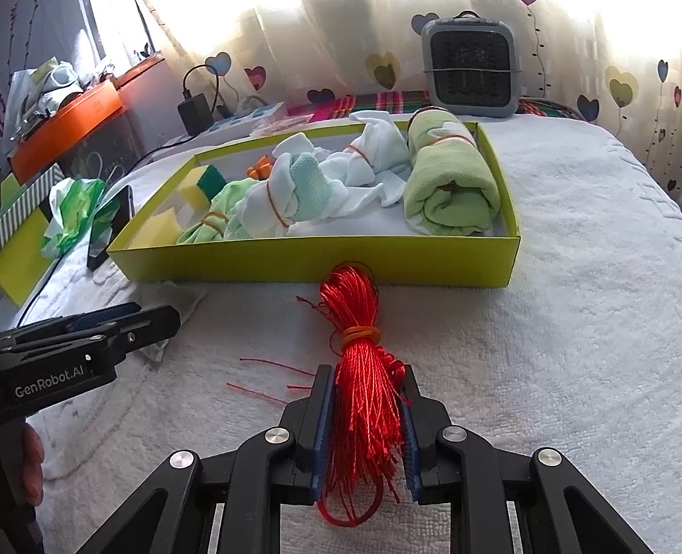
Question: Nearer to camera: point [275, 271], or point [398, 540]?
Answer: point [398, 540]

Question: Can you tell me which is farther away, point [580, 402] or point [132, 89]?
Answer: point [132, 89]

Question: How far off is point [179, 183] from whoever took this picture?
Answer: 10.8 in

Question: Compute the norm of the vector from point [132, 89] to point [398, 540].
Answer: 31.6 in

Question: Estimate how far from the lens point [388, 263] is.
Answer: 5.8 in

